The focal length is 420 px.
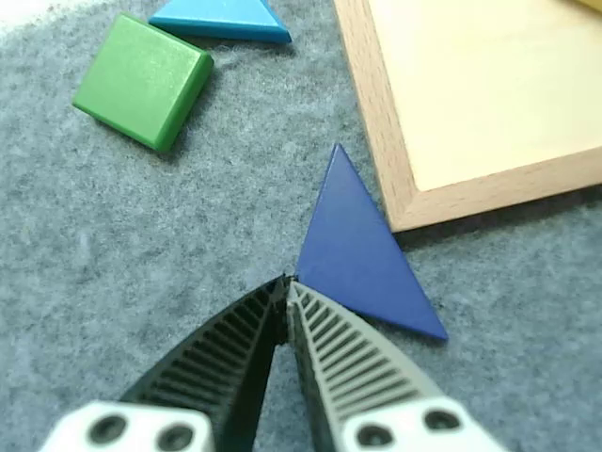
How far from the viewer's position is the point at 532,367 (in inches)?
4.84

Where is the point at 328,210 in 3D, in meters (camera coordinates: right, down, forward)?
(0.009, -0.005, 0.128)

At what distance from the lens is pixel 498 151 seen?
126 millimetres

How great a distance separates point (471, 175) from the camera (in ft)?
0.415

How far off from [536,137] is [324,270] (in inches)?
2.88

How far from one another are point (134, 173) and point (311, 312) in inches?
3.16

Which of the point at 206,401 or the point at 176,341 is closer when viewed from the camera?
the point at 206,401

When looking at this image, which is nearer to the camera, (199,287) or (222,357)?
(222,357)

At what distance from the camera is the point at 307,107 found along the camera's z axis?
138 mm

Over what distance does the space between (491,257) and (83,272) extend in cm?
13.2

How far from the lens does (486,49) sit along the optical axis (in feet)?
0.423

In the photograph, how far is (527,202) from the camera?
12.6 centimetres

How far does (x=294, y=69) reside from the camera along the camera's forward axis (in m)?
0.140

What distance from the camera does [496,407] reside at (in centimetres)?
12.3

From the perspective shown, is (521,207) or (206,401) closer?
(206,401)

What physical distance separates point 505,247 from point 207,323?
0.088 metres

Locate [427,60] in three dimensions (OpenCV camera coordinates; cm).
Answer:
(3.9, -5.1, 13.1)
